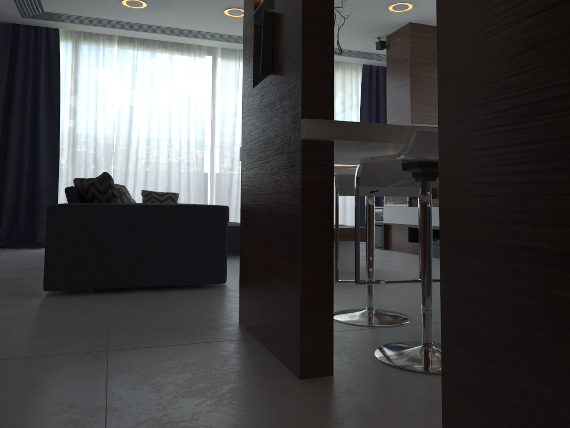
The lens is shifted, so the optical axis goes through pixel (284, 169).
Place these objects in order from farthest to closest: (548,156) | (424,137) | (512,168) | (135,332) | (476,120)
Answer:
(135,332)
(424,137)
(476,120)
(512,168)
(548,156)

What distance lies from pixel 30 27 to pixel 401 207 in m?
4.71

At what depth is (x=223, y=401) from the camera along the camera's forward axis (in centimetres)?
126

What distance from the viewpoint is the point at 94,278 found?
8.97ft

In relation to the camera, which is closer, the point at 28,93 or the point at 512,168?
the point at 512,168

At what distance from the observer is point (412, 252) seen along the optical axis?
5.27 m

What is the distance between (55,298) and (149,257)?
20.6 inches

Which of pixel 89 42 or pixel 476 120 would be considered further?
pixel 89 42

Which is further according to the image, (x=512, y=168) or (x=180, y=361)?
(x=180, y=361)

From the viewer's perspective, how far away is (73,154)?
579 cm

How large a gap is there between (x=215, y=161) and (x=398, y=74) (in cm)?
256

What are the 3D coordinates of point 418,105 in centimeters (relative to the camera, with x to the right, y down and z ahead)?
(148, -71, 544)

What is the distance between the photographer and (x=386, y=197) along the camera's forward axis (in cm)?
574

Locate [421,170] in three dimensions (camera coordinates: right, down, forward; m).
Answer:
(0.45, 0.00, 1.64)

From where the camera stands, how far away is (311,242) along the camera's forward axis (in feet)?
4.80

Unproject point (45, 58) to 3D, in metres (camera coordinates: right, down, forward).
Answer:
(-2.81, -1.30, 5.76)

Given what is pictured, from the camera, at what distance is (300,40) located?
1505 millimetres

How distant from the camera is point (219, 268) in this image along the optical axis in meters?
2.97

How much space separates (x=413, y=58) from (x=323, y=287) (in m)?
4.49

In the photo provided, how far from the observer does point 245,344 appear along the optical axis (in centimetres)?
178

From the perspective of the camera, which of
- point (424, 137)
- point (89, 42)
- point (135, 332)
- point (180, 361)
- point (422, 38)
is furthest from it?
point (89, 42)

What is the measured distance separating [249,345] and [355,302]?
3.16 feet

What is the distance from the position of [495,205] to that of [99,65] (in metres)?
6.01
